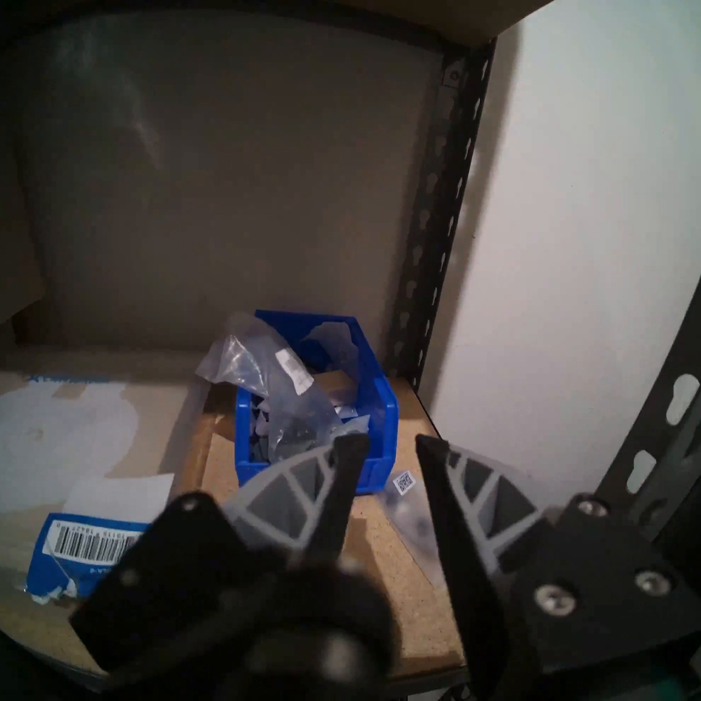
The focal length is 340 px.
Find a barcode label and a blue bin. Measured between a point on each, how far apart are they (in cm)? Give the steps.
Barcode label: at (290, 363), depth ~ 21.8 cm
Blue bin: at (375, 400), depth ~ 25.6 cm
Offset in the image plane ~ 6.0 cm
Depth offset = 25.6 - 21.8 = 3.8 cm
Total distance = sqrt(offset in the image plane**2 + depth offset**2) = sqrt(6.0**2 + 3.8**2) = 7.1 cm
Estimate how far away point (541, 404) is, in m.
0.547
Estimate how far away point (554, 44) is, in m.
0.322
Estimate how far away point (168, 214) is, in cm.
31.4
